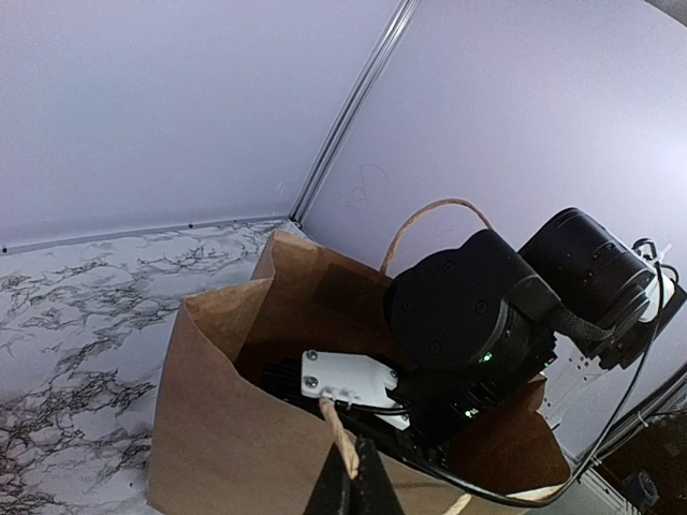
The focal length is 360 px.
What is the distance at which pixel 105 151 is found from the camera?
1.653 ft

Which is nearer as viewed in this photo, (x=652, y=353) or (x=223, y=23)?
(x=223, y=23)

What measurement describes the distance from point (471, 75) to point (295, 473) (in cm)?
81.9

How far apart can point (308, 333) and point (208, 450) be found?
12.7cm

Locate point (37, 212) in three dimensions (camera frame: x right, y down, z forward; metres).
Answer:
(-0.534, -0.088, 0.455)

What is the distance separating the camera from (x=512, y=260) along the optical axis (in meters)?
0.15

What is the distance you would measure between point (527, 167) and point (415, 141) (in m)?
0.27

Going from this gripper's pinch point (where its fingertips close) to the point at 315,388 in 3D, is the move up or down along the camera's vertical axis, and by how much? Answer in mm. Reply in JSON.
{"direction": "down", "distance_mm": 20}

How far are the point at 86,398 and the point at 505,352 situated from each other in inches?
17.93

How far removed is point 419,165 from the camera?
82.4 cm

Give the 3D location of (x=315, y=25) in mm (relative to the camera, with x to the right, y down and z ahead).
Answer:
(-73, -498, 641)

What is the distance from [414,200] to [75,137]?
721mm

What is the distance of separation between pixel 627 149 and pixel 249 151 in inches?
31.71

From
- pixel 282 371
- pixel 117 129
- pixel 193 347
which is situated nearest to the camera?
pixel 193 347

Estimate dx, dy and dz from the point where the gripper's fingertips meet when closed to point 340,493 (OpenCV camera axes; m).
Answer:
(-0.003, -0.005, -0.027)

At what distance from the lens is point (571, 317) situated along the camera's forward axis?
0.16 meters

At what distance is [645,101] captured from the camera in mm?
505

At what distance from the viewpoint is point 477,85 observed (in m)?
0.71

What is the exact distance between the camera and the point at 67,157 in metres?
0.45

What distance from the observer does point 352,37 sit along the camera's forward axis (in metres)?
0.73

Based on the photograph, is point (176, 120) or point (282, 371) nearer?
point (282, 371)

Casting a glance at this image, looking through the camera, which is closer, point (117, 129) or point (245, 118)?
point (117, 129)

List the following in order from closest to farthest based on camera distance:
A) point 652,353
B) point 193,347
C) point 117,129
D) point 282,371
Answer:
point 193,347 < point 282,371 < point 117,129 < point 652,353

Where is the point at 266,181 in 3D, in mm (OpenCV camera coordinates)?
(-207, -206, 872)

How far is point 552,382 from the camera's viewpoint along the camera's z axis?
17.26 inches

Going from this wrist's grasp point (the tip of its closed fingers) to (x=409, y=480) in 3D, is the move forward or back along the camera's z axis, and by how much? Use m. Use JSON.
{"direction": "forward", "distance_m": 0.055}

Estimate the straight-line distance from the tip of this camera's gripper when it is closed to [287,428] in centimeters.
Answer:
7.1
